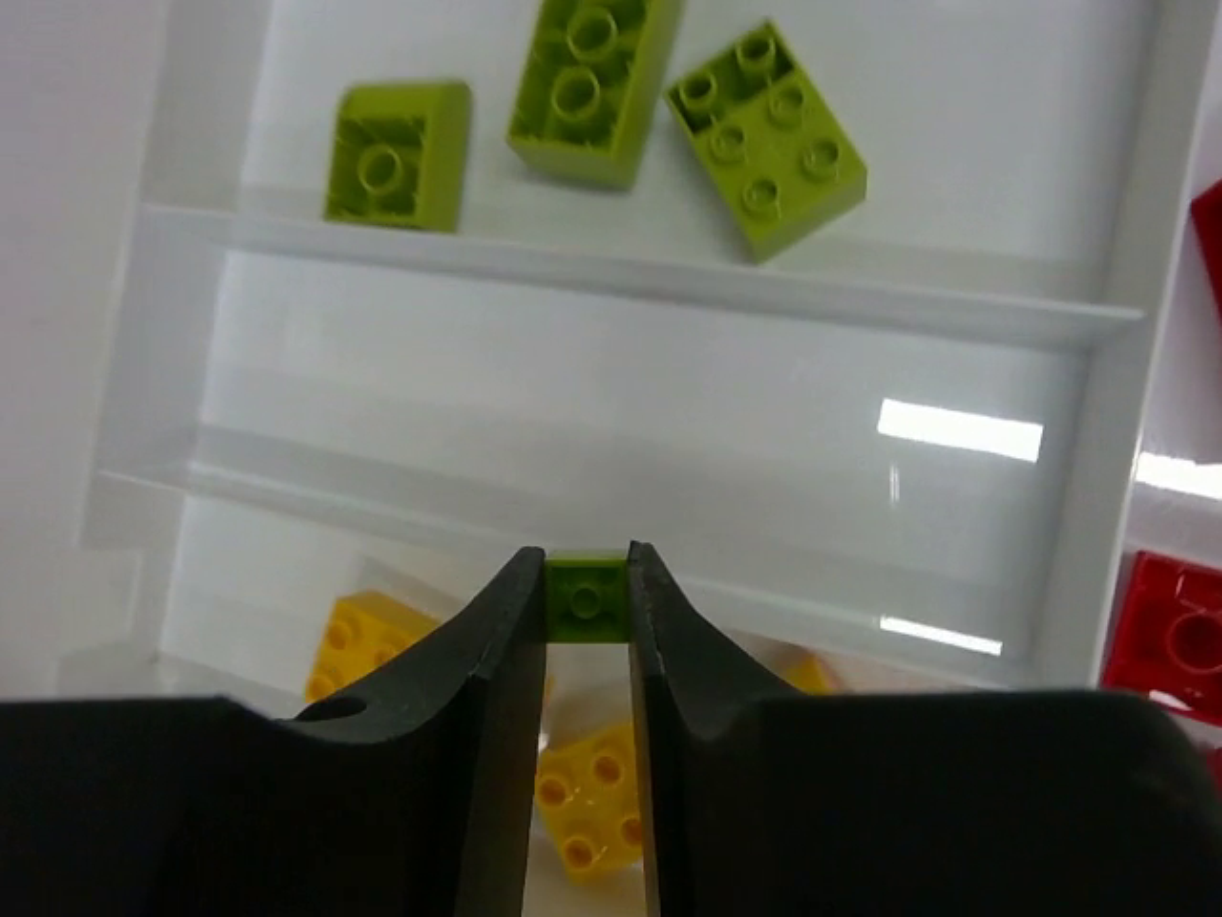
[request] How wide must the gripper open to fit around the short green brick at (783, 163)?
[reply] 1.2 inches.
[request] Figure out the length of the short green brick at (783, 163).
[reply] 1.9 inches.
